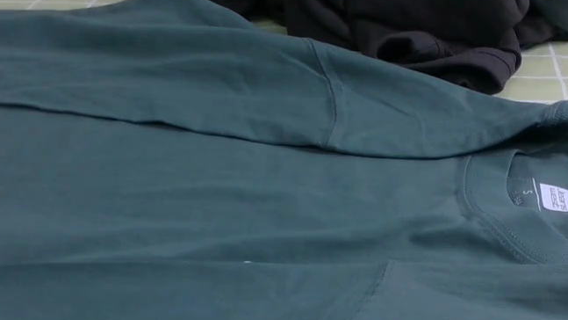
Estimate depth: the surface at (82,315).
approx. 0.364 meters
Estimate depth: the surface at (111,20).
approx. 0.579 meters
Estimate depth: the surface at (75,251).
approx. 0.407 meters
Estimate depth: the surface at (404,234).
approx. 0.393 meters
Estimate depth: the surface at (301,127).
approx. 0.495 meters
Estimate depth: the surface at (399,161).
approx. 0.454 meters
